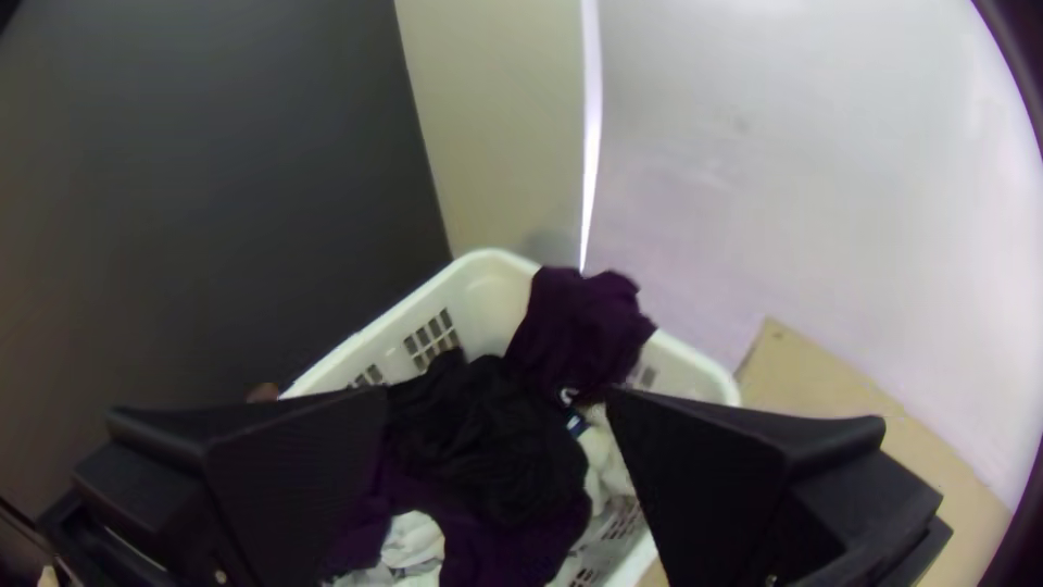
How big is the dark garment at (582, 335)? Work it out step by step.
Real span ≈ 18.3 cm
Endpoints: (558, 403), (607, 270)
Span in the image = sqrt((607 - 558)^2 + (403 - 270)^2) = 142 px
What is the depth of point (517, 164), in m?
0.796
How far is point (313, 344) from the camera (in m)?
1.010
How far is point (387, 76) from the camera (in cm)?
81.6
